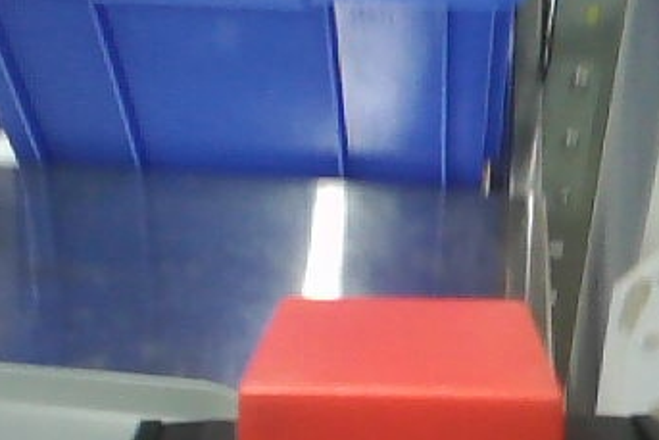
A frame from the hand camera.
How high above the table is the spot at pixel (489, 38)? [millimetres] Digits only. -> 102
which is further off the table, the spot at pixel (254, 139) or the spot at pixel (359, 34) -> spot at pixel (359, 34)
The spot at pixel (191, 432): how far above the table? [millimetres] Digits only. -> 235
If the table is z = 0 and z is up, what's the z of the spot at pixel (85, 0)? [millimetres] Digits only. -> 115
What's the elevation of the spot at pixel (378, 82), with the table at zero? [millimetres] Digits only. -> 70
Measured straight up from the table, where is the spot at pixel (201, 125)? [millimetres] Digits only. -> 31
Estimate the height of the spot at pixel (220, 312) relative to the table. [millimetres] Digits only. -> 0
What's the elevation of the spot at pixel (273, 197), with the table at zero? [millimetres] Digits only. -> 0
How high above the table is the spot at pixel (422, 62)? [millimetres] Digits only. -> 85
